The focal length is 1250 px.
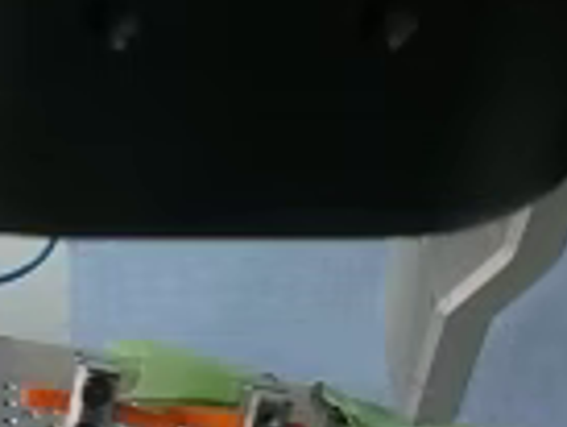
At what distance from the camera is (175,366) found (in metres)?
0.628

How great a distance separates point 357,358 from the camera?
76.3cm

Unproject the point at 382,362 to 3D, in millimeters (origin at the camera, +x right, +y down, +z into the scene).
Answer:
(59, 89, 764)

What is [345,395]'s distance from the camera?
0.690 metres

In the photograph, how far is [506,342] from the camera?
0.815 meters

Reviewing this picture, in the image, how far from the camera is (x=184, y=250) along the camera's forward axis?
84.7cm

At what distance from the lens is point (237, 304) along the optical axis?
2.607 feet

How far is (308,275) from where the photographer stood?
853mm

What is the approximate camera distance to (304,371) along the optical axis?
0.732 meters

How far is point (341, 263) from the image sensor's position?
0.874m
